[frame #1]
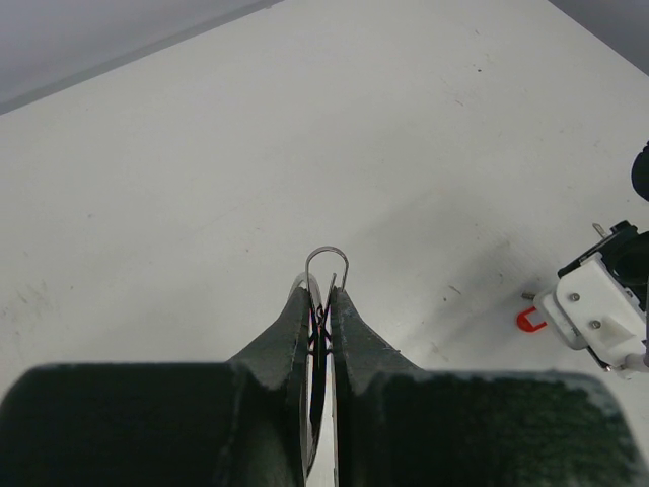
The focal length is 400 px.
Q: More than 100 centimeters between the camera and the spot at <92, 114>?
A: Nope.
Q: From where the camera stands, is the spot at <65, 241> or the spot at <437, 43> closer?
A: The spot at <65, 241>.
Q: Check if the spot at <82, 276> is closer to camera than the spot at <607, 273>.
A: Nope.
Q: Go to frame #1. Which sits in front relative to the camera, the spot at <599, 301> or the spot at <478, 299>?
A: The spot at <599, 301>.
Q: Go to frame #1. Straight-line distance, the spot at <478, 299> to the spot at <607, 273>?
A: About 16.4 centimeters.
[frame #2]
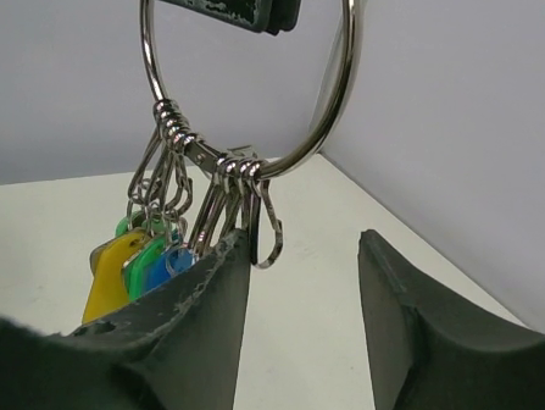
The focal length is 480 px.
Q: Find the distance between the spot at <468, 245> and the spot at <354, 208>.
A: About 20.8 centimeters.
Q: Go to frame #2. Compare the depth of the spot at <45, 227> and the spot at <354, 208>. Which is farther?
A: The spot at <354, 208>.
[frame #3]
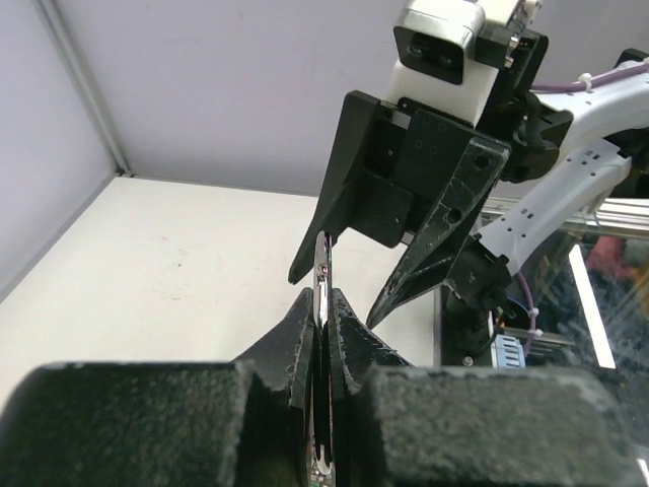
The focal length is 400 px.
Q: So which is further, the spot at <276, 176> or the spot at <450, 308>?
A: The spot at <276, 176>.
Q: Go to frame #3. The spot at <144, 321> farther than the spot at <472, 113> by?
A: About 39.2 centimeters.
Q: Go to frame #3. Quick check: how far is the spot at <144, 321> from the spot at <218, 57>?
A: About 47.3 centimeters.
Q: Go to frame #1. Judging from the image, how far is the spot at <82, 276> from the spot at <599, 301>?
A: About 43.3 centimeters.
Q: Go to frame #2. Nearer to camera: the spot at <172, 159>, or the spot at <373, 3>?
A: The spot at <172, 159>.
